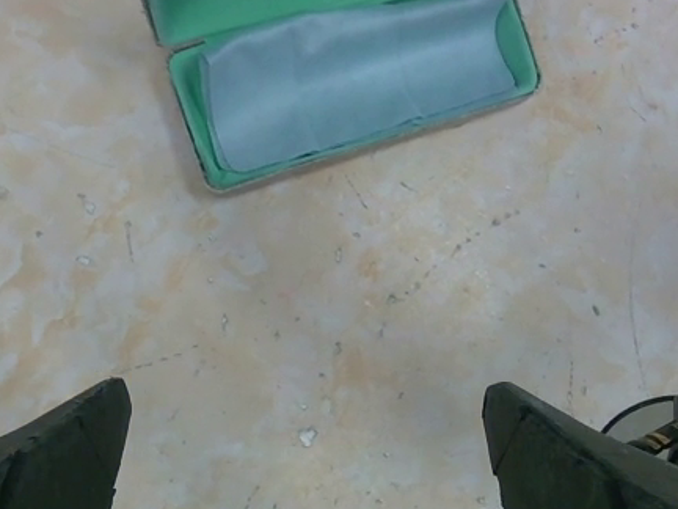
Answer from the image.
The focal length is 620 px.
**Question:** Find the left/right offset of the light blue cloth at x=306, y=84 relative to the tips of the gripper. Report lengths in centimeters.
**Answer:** 0.1 cm to the left

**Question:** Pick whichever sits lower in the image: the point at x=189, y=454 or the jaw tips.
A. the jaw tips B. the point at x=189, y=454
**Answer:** B. the point at x=189, y=454

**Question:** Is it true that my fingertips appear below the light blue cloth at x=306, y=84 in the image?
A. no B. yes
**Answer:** B. yes

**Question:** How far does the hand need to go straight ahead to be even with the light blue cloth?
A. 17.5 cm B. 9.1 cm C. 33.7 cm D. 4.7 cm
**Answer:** A. 17.5 cm

